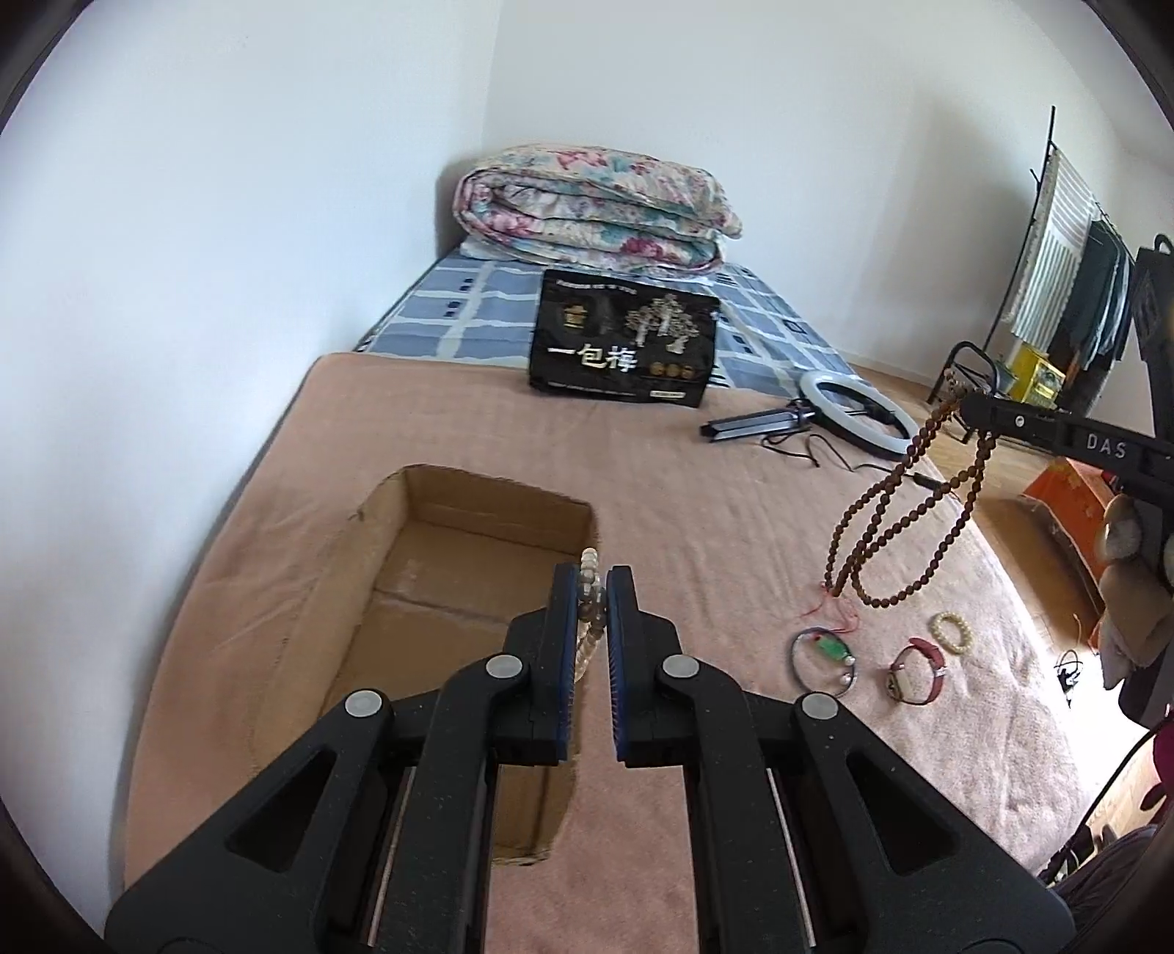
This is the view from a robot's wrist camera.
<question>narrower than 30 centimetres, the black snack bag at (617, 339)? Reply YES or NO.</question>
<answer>YES</answer>
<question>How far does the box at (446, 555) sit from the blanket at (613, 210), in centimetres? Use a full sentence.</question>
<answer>The 3D distance between the blanket at (613, 210) and the box at (446, 555) comes to 99.3 centimetres.</answer>
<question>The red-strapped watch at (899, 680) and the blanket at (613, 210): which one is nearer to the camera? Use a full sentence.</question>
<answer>From the camera's viewpoint, the closer of the red-strapped watch at (899, 680) and the blanket at (613, 210) is the red-strapped watch.</answer>
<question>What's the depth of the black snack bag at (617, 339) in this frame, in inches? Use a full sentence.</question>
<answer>The distance between the lens and the black snack bag at (617, 339) is 21.6 inches.</answer>
